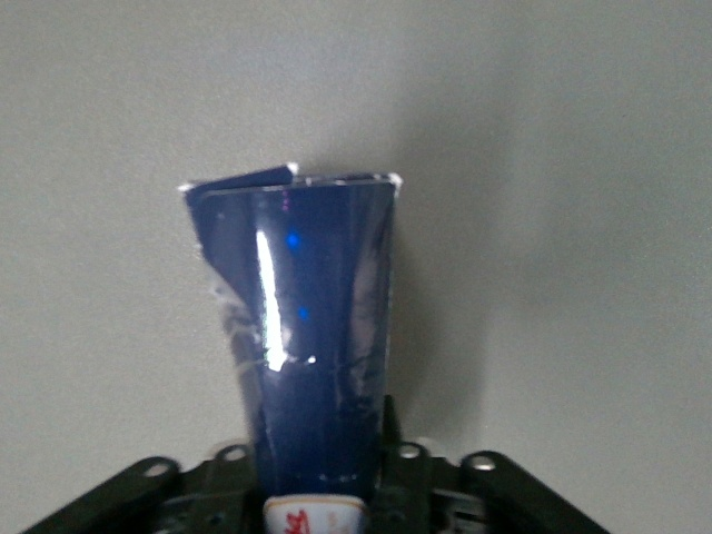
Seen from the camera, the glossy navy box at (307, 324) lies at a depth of 9.7 centimeters.
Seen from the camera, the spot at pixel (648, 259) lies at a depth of 17.5 centimeters.
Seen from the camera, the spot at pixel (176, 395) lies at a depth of 18.7 centimeters.
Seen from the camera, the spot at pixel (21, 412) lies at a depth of 19.0 centimeters.
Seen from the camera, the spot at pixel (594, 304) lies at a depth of 17.9 centimeters.
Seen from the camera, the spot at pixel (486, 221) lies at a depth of 17.3 centimeters.
